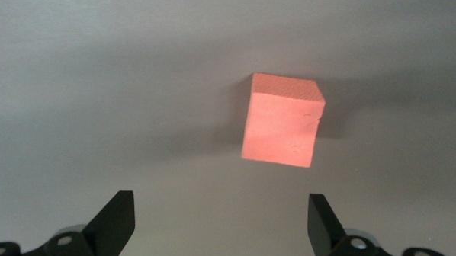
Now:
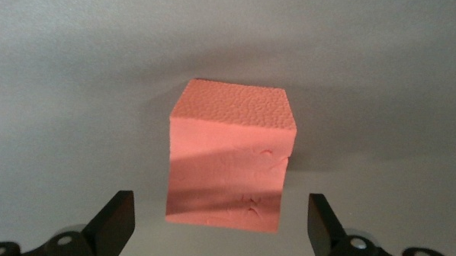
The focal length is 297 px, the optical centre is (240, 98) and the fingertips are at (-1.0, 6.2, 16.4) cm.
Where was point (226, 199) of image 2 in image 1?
[280, 144]
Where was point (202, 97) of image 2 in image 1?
[266, 83]
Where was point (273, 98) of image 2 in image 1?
[308, 85]
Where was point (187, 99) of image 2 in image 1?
[257, 84]
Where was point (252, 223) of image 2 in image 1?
[294, 160]
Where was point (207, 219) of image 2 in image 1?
[267, 156]
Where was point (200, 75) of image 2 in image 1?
[260, 70]
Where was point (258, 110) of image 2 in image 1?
[301, 91]
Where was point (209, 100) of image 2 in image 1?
[270, 84]
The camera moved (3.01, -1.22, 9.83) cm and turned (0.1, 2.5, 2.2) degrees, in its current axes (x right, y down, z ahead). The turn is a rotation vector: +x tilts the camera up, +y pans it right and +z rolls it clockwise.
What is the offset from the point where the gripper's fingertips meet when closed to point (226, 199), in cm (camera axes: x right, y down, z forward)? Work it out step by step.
Same point in image 1: (280, 144)
Lens distortion: small
Corrected for the turn = (280, 144) rotated by (-0.1, -2.5, -2.2) degrees = (269, 143)
Shift in y = 143 - 199 = -56 px
Pixels from centre = 143 - 98 = 45 px
Depth = (focal length · move down - pixels from centre · move ahead) / shift = (297 · (-1.22) - 45 · 9.83) / (-56) = (-362.34 - 442.35) / (-56) = -804.69 / (-56) = 14.4 cm
Right of the camera = (x - centre x) · depth / focal length = (226 - 240) · 14.4 / 297 = -0.7 cm
Down from the camera = (y - centre y) · depth / focal length = (199 - 98) · 14.4 / 297 = 4.9 cm
From the fingertips = (right, down, depth) - fingertips = (-0.7, 4.9, 14.4) - (-1.0, 6.2, 16.4) = (0.3, -1.3, -2.0) cm
Is that point where the fingertips would close? maybe
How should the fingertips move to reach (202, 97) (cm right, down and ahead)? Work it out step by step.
Same point in image 1: (266, 83)
Lens distortion: small
Corrected for the turn = (266, 83) rotated by (-0.1, -2.5, -2.2) degrees = (252, 83)
Shift in x = 252 - 202 = 50 px
Pixels from centre = 252 - 240 = 12 px
Depth = (focal length · move right - pixels from centre · move ahead) / shift = (297 · 3.01 - 12 · 9.83) / 50 = (893.97 - 117.96) / 50 = 776.01 / 50 = 15.5 cm
Right of the camera = (x - centre x) · depth / focal length = (202 - 240) · 15.5 / 297 = -2.0 cm
Down from the camera = (y - centre y) · depth / focal length = (97 - 98) · 15.5 / 297 = -0.1 cm
From the fingertips = (right, down, depth) - fingertips = (-2.0, -0.1, 15.5) - (-1.0, 6.2, 16.4) = (-1.0, -6.3, -0.9) cm
Is that point where the fingertips would close? no
